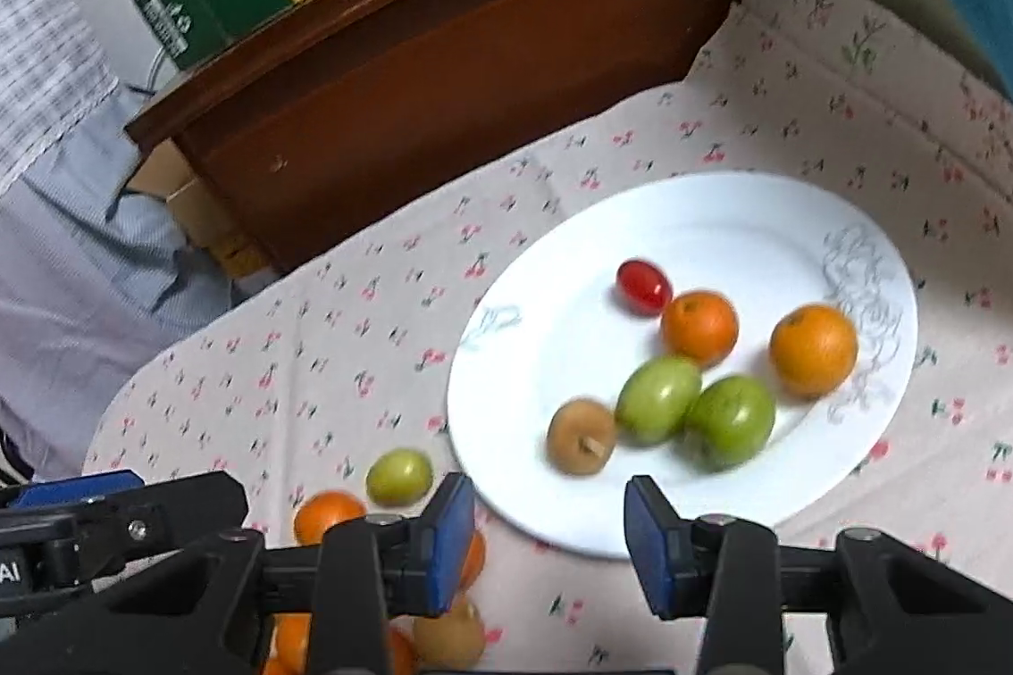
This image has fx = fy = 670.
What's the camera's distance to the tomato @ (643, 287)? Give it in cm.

29.3

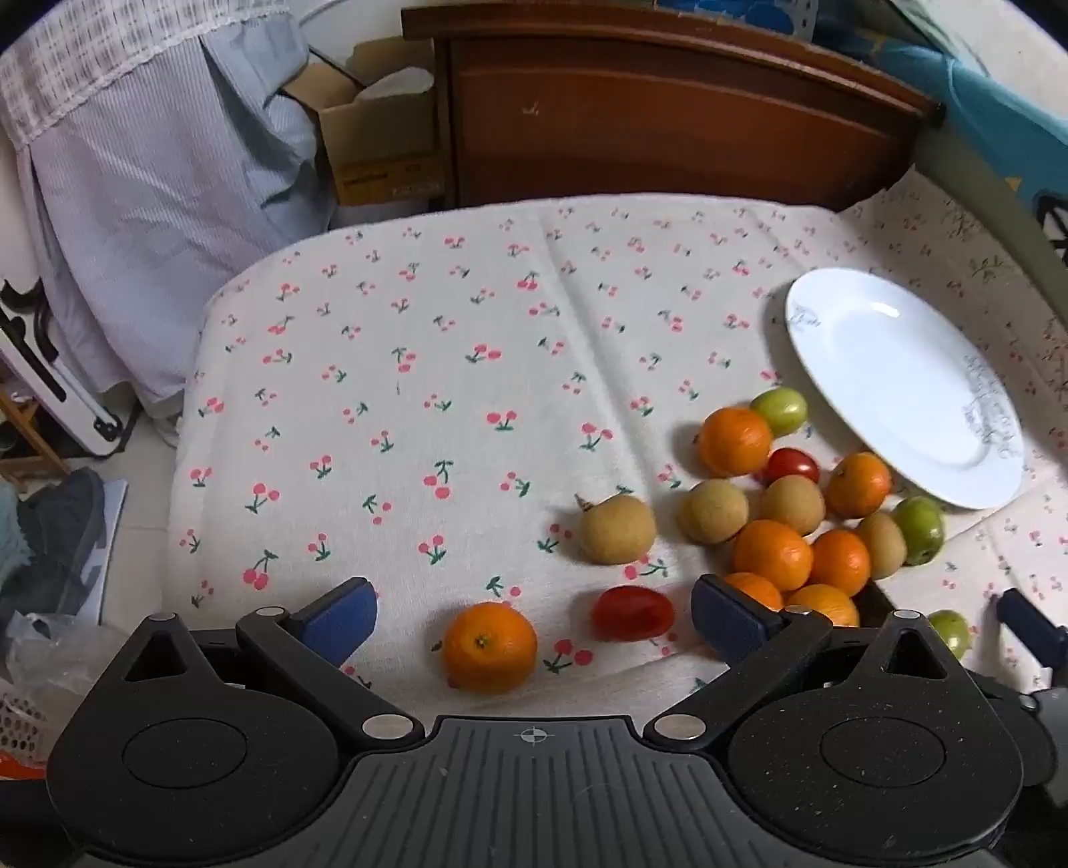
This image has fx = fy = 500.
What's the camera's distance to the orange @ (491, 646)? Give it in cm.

15.1

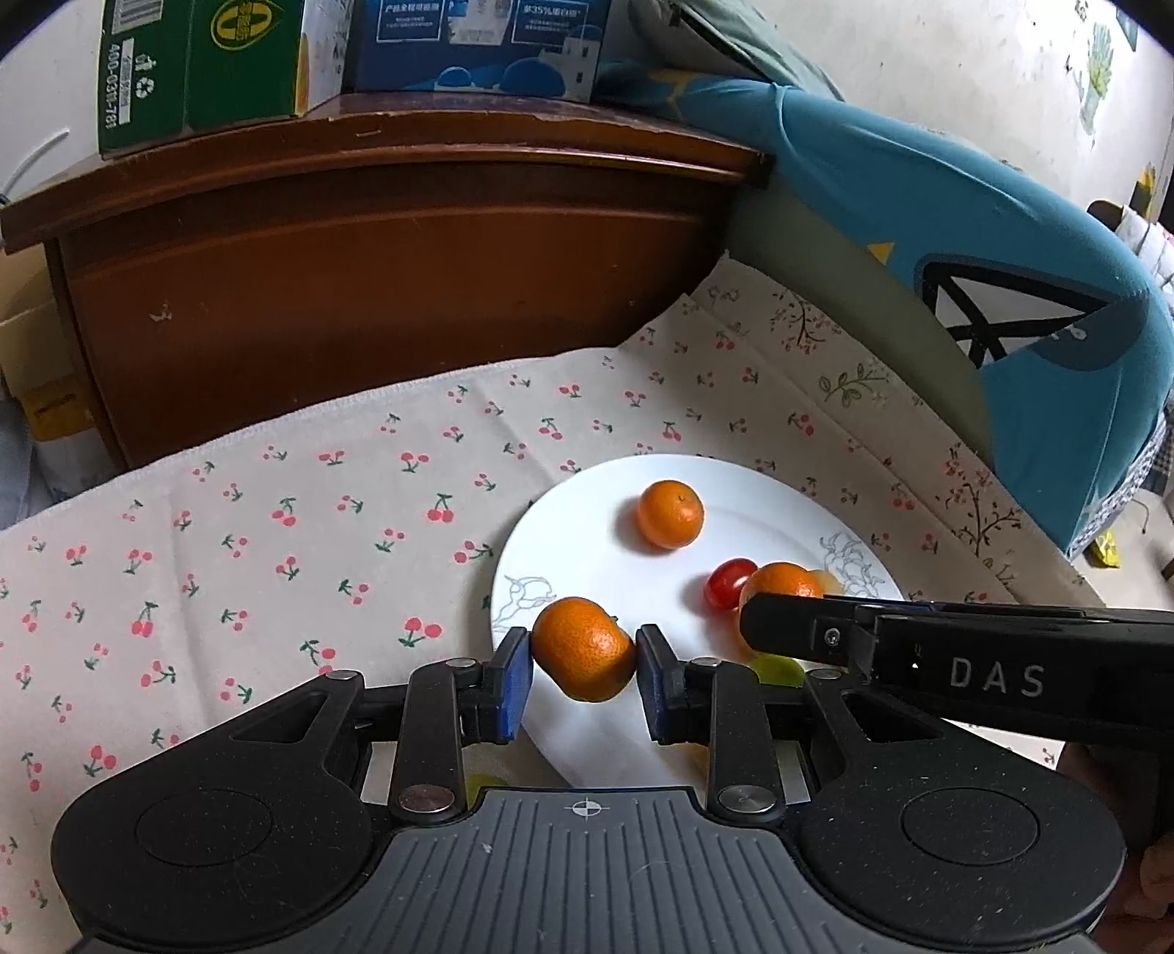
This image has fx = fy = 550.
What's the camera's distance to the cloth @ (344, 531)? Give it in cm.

23.5

